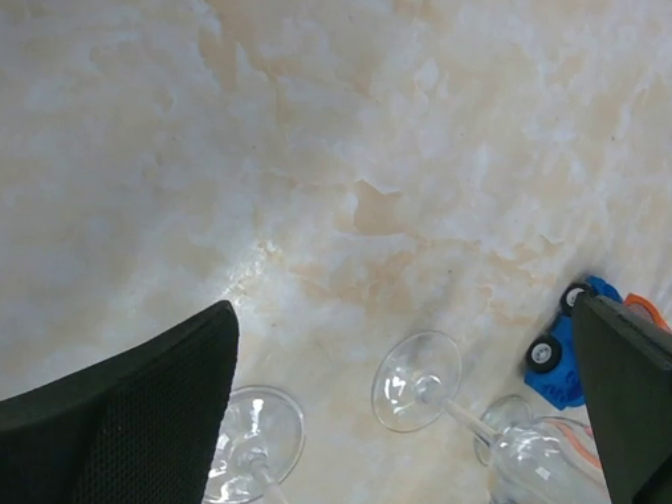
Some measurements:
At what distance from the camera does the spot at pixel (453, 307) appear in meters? 0.362 m
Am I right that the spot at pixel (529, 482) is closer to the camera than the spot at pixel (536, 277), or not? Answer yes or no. yes
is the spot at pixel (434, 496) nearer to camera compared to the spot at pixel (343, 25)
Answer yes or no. no
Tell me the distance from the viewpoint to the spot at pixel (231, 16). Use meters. 0.256 m
